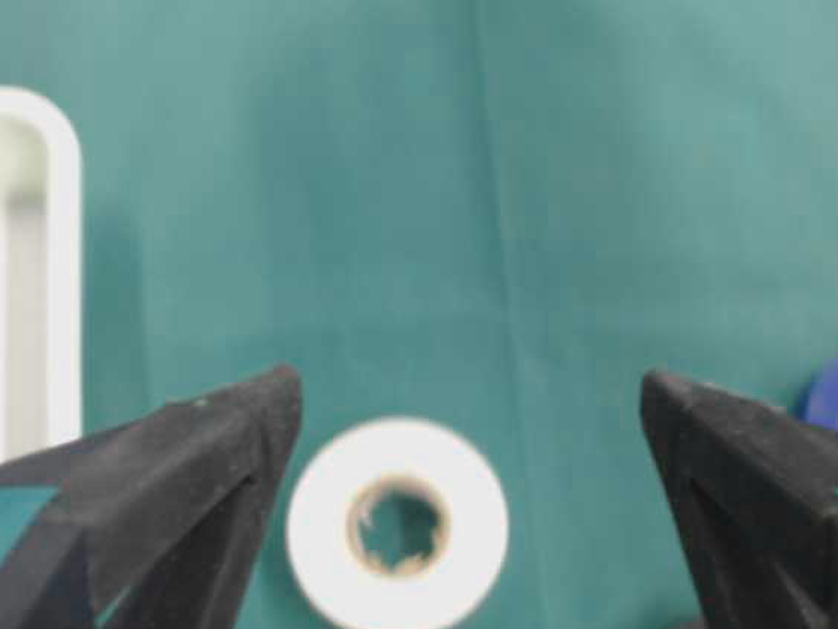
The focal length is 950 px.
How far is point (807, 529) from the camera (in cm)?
10.3
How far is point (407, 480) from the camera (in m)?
0.34
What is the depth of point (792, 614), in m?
0.13
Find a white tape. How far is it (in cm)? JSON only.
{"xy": [414, 601], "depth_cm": 32.6}
